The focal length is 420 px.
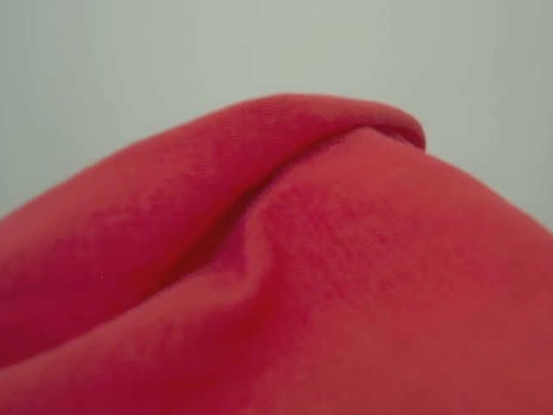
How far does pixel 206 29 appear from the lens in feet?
1.692

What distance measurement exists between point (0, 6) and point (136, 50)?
0.612 ft

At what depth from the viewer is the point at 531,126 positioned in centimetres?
50.5

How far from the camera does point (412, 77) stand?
1.656ft

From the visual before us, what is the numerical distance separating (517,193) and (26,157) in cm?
69.5

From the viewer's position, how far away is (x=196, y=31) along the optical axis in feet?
1.700

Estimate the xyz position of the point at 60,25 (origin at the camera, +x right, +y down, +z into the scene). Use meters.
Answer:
(-0.278, -0.234, 0.536)

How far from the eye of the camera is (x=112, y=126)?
0.584 metres

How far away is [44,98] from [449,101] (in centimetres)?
54.4

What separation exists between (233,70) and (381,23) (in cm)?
19.5

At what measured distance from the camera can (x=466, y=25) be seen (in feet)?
1.552

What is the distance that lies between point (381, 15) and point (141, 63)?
311 mm

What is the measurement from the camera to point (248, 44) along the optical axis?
0.516 m

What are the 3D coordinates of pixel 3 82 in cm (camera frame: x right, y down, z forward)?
(-37.3, -17.1, 57.8)

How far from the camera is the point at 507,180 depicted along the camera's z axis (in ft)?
1.751

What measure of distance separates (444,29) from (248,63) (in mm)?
246

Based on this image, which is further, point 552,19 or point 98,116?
point 98,116

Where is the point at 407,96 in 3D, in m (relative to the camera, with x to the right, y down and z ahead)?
(0.169, -0.142, 0.514)

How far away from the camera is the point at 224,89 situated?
0.544m
